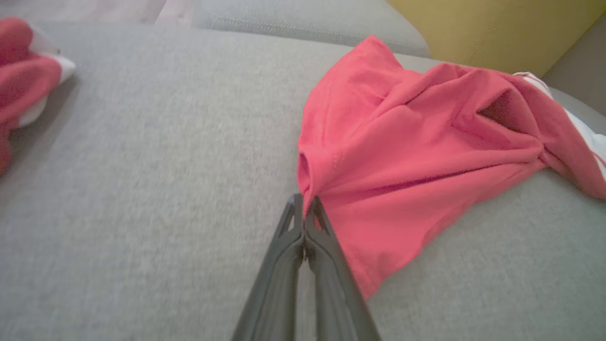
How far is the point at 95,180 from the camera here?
0.412 ft

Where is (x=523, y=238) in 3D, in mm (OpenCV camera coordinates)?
(159, 42, 160)

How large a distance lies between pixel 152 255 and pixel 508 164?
0.251 meters

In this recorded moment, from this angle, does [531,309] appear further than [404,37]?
No

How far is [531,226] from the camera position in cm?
16.7

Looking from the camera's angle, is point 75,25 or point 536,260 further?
point 75,25

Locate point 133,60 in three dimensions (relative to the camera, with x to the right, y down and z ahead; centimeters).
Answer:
(-15.4, -10.9, 20.4)

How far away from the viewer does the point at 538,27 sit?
465mm

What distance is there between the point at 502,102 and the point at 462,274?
158 millimetres

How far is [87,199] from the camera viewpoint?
0.390ft

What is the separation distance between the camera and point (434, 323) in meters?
0.118

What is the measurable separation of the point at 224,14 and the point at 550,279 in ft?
1.844

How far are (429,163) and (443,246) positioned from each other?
0.183ft

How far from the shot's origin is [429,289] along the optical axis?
127mm

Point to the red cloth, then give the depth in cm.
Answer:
(402,157), 16.3 cm

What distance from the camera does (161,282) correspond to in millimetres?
104

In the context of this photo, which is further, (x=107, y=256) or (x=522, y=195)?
(x=522, y=195)

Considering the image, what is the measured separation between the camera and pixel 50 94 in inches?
6.28
